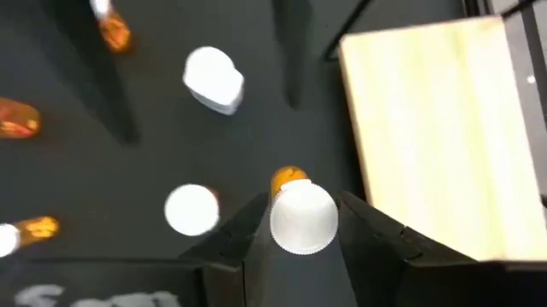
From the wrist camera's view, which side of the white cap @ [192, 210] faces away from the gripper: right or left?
Left.

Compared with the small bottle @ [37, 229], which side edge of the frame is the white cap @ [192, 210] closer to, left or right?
Right.

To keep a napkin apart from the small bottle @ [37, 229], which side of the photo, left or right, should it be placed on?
Right.

